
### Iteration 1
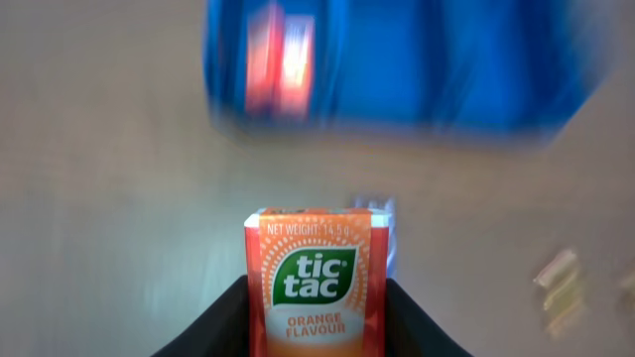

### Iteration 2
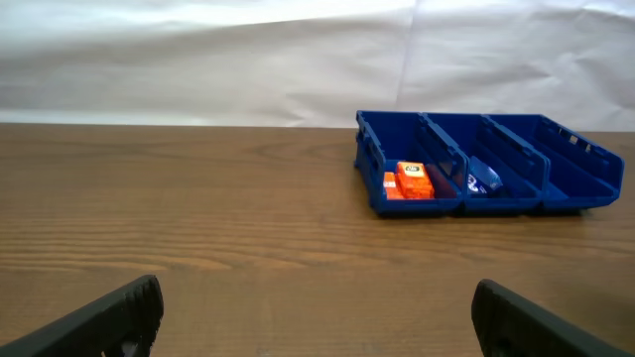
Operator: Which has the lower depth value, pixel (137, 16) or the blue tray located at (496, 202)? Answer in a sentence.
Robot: Pretty sure it's the blue tray located at (496, 202).
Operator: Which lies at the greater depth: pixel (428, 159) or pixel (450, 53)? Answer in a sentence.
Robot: That would be pixel (450, 53).
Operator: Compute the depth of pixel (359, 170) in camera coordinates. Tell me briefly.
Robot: Estimated at 48.6 centimeters.
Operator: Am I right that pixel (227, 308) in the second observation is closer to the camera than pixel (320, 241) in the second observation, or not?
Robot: Yep.
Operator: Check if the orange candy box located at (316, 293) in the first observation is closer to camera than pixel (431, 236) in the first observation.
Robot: Yep.
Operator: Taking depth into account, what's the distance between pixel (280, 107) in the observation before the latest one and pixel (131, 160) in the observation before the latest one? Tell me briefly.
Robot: 14.2 centimeters or so.
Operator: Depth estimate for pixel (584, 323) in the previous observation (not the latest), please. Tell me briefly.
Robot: Looks like 27.4 centimeters.
